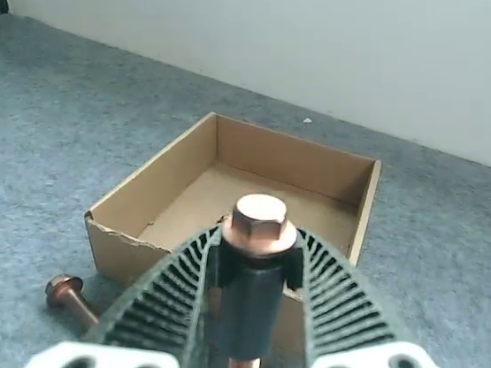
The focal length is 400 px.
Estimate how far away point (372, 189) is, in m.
0.288
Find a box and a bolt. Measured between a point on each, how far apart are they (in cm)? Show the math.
Box: pixel (226, 159), depth: about 37.1 cm
Bolt: pixel (63, 288), depth: about 23.2 cm
Offset across the image: about 10.5 cm
Depth offset = 37.1 - 23.2 = 13.9 cm
Total distance = sqrt(offset across the image^2 + depth offset^2) = sqrt(10.5^2 + 13.9^2) = 17.4 cm
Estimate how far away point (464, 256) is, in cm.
31.6
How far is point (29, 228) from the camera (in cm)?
28.2
